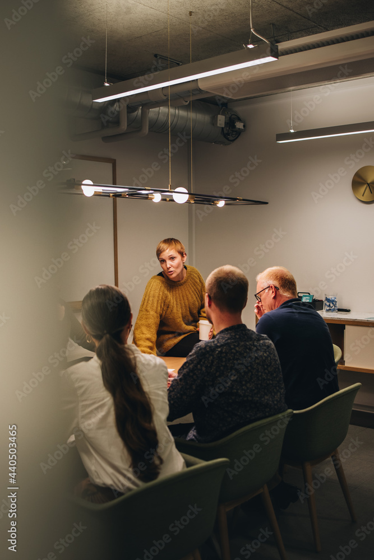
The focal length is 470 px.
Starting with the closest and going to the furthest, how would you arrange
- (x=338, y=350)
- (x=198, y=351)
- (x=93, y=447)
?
(x=93, y=447) < (x=198, y=351) < (x=338, y=350)

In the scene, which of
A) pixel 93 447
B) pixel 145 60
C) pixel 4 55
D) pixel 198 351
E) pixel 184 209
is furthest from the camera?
pixel 184 209

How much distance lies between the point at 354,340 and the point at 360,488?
159 centimetres

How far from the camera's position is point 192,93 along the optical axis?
4199mm

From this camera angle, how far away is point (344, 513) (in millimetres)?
2543

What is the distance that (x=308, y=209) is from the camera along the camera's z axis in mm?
4996

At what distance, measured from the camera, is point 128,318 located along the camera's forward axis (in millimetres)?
1483

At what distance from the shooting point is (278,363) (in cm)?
184

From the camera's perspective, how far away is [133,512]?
4.16 feet

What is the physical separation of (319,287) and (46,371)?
4676 millimetres

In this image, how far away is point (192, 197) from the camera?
3.23 meters

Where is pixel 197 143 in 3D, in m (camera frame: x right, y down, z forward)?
(0.13, -1.72, 5.90)

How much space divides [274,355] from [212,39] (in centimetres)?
324

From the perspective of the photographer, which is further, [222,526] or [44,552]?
[222,526]

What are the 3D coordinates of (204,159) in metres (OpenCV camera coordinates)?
(0.22, -1.50, 5.86)

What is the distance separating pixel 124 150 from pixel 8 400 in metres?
4.94

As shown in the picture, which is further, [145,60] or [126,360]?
[145,60]

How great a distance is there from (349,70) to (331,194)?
1.71m

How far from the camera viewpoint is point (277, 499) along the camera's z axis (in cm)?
258

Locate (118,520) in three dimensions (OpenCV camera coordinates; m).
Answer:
(-0.18, 0.64, 1.26)

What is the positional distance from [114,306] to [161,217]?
4.23 meters

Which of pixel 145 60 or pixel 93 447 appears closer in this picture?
pixel 93 447

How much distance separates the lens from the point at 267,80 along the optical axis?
332 cm
